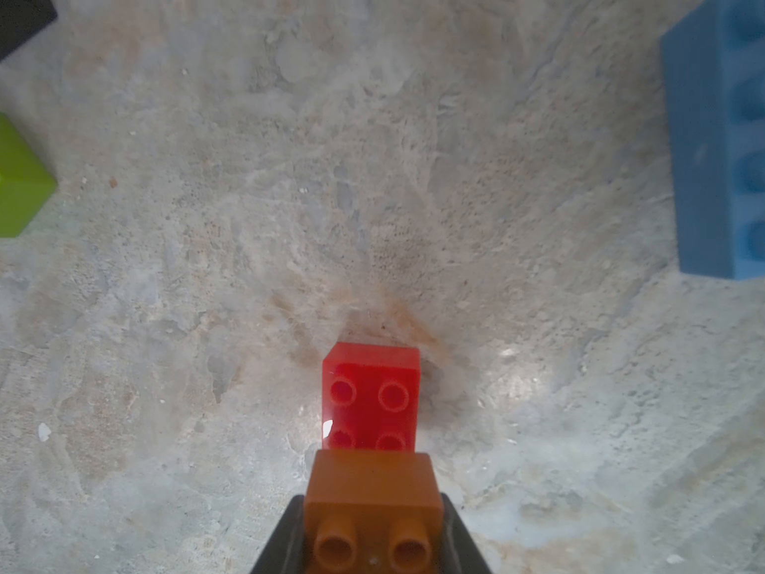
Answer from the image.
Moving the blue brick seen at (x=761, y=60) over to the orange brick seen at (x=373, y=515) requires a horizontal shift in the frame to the left.
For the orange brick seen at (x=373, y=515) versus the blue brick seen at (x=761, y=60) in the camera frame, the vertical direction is down.
